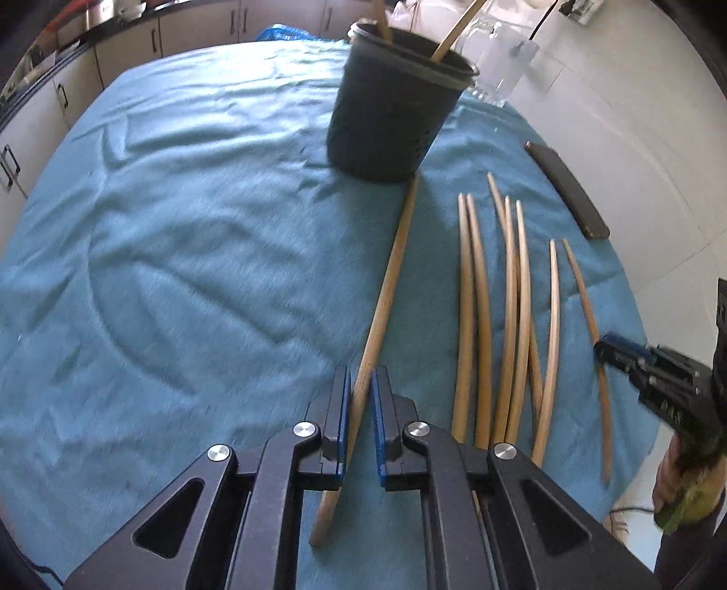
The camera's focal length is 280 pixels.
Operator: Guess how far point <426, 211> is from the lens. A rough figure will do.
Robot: Approximately 19 cm
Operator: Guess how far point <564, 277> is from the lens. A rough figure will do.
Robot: Approximately 20 cm
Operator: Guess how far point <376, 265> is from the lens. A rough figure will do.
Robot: Approximately 16 cm
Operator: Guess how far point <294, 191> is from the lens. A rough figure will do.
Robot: Approximately 17 cm
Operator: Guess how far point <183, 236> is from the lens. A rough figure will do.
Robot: Approximately 14 cm
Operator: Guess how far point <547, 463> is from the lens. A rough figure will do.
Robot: Approximately 13 cm
